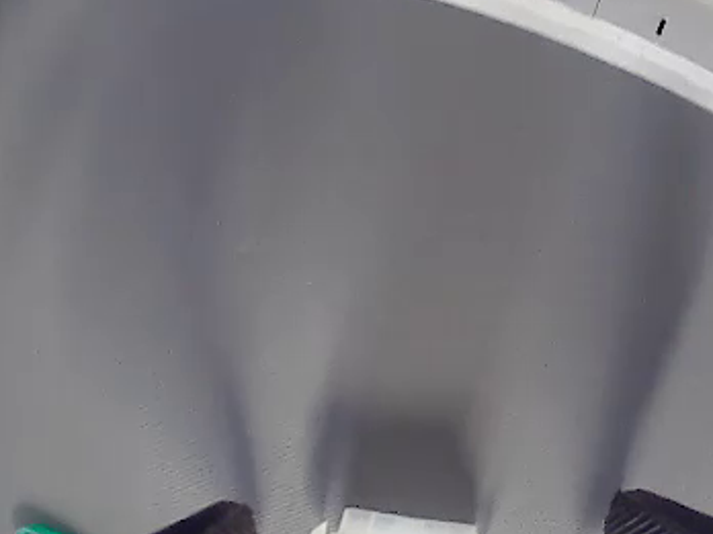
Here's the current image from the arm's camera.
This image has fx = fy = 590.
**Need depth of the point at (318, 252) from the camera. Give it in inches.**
It's roughly 3.4 inches from the lens.

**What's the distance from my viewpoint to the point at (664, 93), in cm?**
7.9 centimetres.

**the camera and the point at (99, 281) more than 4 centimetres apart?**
Yes.

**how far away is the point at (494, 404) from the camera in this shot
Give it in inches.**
The depth is 3.3 inches.

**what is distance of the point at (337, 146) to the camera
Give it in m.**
Somewhere near 0.086 metres.

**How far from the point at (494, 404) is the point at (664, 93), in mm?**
57 millimetres

